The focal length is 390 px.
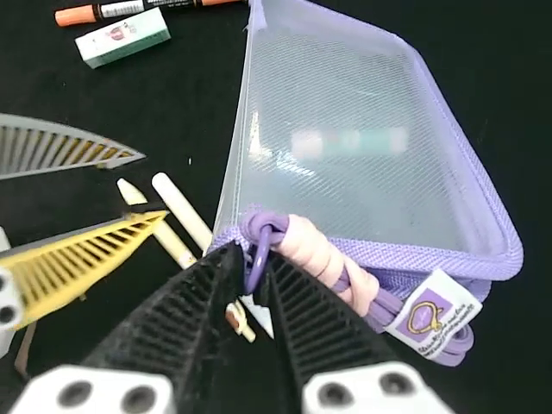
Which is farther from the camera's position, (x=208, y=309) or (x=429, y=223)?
(x=429, y=223)

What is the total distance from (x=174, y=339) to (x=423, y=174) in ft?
0.69

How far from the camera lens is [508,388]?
0.967ft

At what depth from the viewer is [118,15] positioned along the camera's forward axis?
276mm

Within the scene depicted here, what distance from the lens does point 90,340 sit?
275 mm

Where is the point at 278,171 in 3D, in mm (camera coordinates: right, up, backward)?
(4, 20, -242)

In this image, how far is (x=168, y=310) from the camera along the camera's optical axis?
9.5cm

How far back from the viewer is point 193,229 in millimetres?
271

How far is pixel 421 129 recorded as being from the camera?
26.9 centimetres

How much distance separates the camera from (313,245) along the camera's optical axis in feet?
0.45

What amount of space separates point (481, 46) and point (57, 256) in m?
0.32

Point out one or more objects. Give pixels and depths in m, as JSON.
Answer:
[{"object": "pouch", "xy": [361, 147], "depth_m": 0.262}, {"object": "black counter", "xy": [526, 52], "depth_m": 0.300}, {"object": "eraser", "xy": [121, 38], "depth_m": 0.269}]

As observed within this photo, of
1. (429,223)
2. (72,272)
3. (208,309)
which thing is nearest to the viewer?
(208,309)

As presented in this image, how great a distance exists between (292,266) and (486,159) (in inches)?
9.49

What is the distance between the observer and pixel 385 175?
0.837 ft

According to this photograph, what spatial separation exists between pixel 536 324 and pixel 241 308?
22.4 centimetres

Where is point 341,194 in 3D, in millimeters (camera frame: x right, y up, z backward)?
(44, 6, -245)
